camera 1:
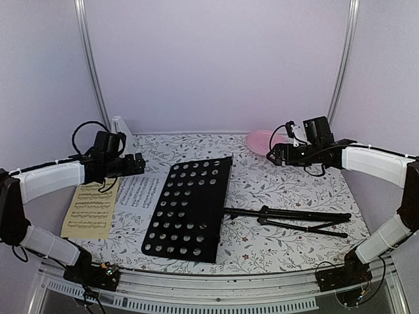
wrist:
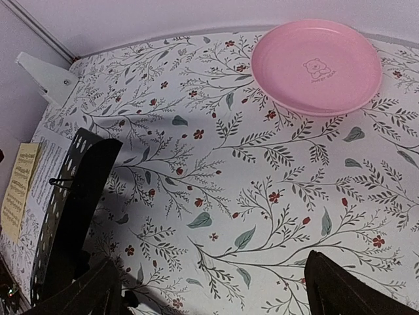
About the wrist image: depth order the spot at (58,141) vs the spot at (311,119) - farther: the spot at (58,141)
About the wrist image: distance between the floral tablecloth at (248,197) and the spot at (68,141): 44.1 cm
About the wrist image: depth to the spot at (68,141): 45.9 cm
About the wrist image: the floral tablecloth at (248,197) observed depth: 26.5 cm
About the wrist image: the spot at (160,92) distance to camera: 39.3 cm
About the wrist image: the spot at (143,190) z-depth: 32.4 cm
